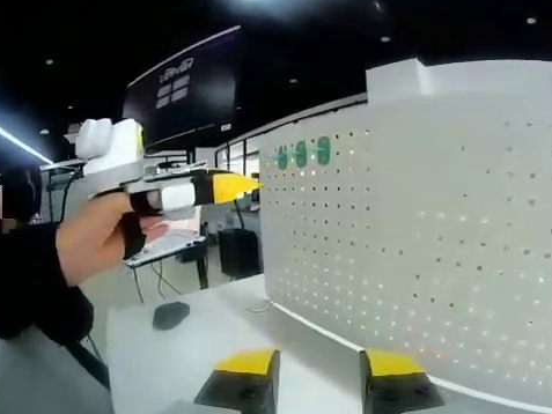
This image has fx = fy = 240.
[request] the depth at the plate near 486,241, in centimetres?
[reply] 17.8 cm
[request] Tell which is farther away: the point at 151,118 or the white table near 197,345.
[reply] The point at 151,118
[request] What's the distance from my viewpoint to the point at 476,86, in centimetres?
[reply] 168.6 cm
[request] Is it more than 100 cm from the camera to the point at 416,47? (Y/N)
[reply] Y
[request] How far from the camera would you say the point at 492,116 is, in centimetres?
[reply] 16.2 cm
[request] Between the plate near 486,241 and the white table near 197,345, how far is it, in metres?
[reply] 0.458 m
